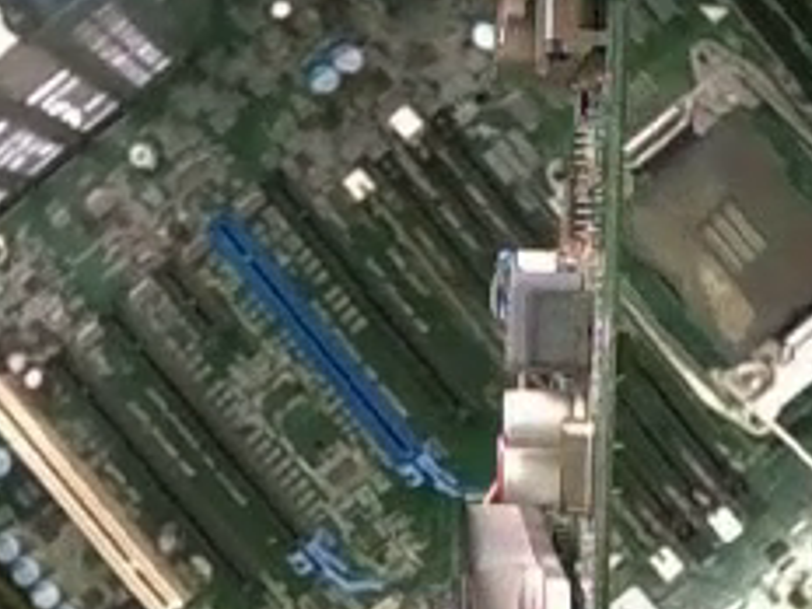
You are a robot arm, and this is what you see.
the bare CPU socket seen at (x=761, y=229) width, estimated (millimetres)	63
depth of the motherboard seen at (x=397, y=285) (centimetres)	41
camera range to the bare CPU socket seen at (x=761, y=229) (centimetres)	41
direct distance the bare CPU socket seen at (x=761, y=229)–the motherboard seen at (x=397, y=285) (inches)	4
